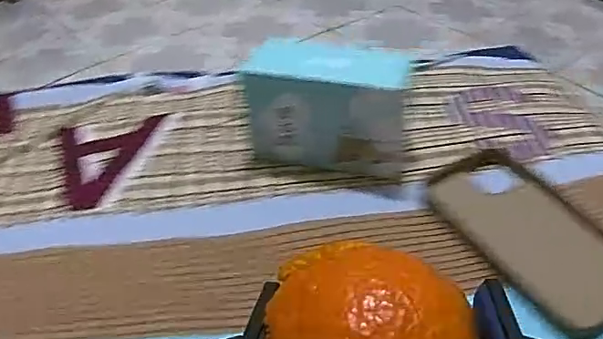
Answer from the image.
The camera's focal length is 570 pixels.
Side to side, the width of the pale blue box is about 103 millimetres.
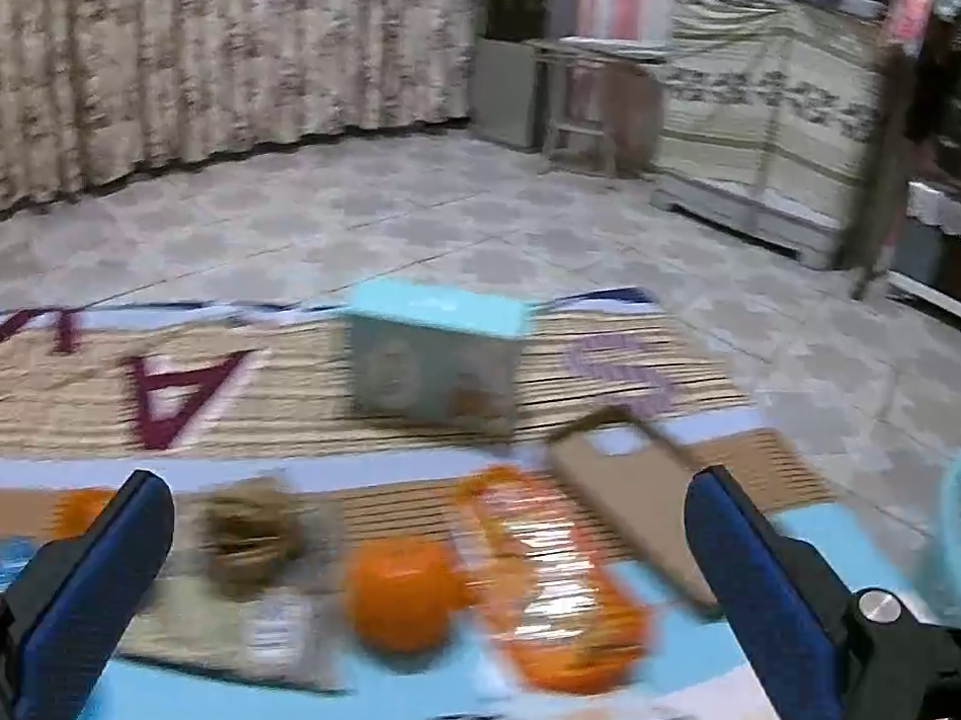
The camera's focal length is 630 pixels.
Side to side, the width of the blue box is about 100 millimetres.
